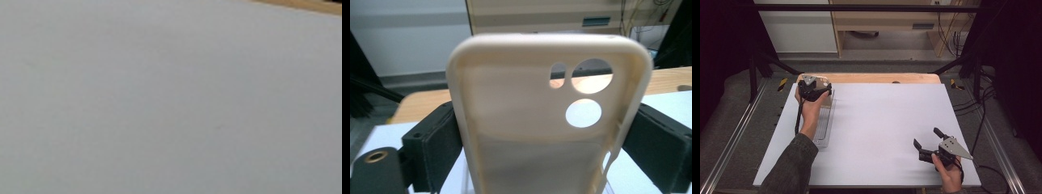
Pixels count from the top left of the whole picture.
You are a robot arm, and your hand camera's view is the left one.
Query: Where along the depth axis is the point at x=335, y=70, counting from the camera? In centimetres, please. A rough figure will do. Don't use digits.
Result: Thirty-three centimetres.
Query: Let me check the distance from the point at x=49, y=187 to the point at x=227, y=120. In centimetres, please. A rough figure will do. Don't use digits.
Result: Twelve centimetres.
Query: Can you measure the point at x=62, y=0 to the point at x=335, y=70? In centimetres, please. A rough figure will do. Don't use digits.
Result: Twenty-seven centimetres.
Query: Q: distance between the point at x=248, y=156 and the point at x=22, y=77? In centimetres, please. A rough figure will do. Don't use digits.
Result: Sixteen centimetres.
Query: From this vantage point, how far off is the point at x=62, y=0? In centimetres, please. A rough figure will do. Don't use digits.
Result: Forty-two centimetres.
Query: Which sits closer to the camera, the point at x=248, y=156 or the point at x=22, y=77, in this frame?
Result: The point at x=248, y=156.
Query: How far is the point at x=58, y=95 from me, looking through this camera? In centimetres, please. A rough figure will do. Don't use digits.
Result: Twenty-eight centimetres.
